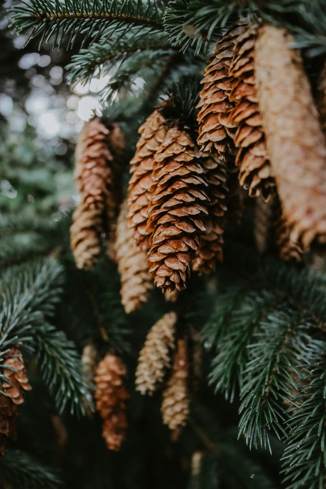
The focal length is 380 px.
Question: How far does the small pine cone at <249, 118> lie from the point of view of this shot?
Answer: Around 0.260 m.

Question: How long do you think the small pine cone at <249, 118> is?
Answer: It's about 0.120 m long.

